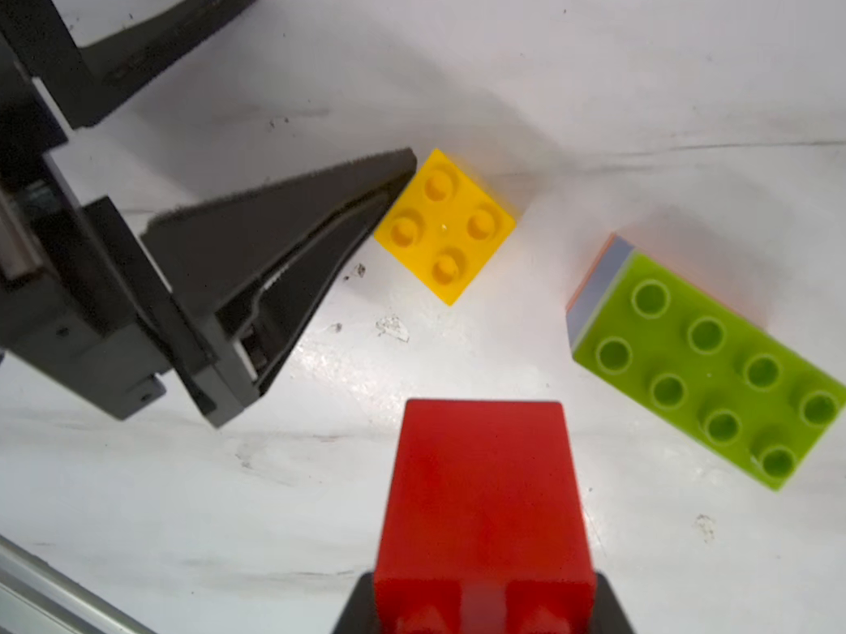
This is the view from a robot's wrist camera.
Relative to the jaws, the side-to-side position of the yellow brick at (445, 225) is 0.4 in left.
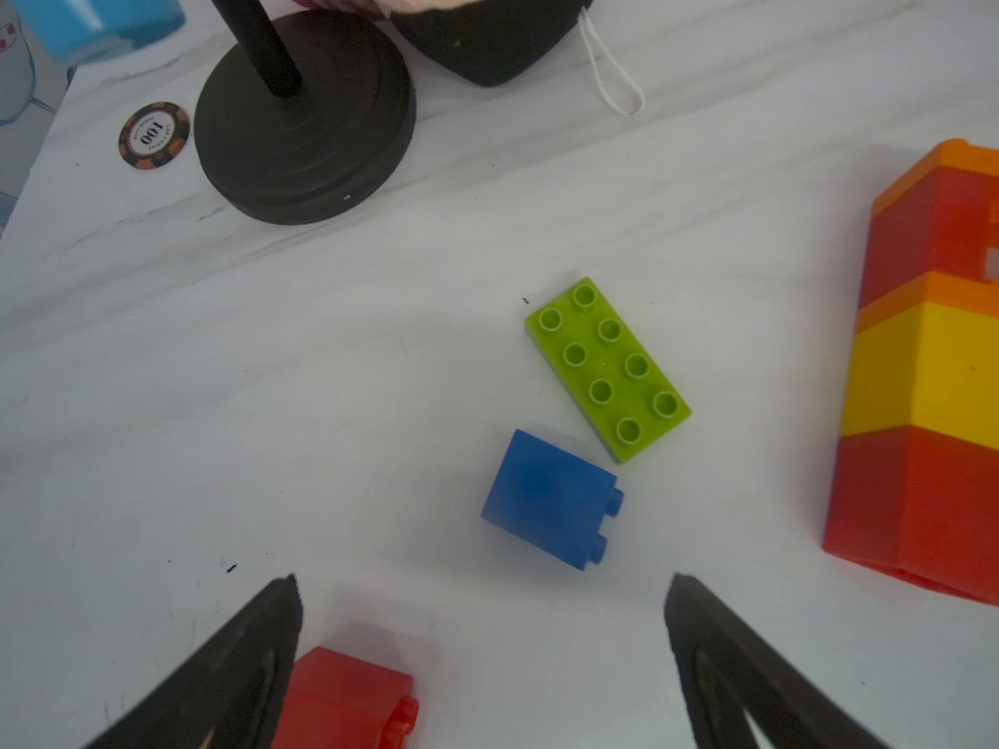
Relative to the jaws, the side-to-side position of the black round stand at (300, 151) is 3.3 in left.
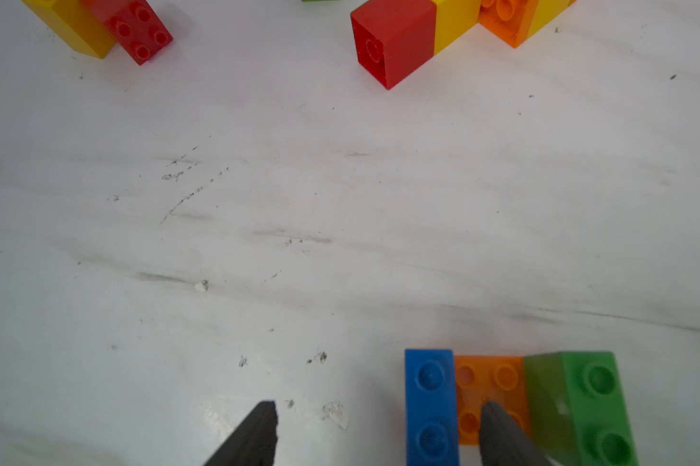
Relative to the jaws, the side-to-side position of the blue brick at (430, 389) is 0.6 in right.
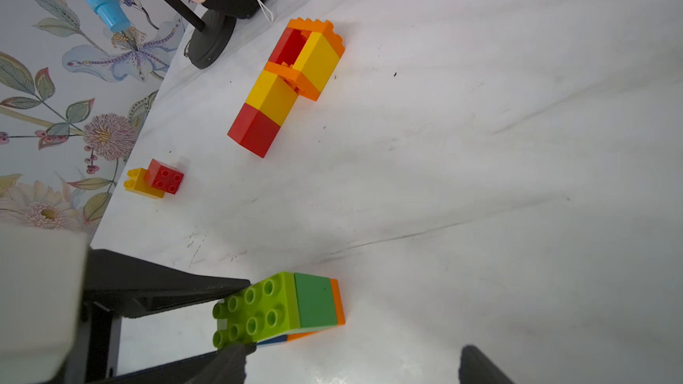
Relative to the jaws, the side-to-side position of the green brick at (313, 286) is 1.0 in left.
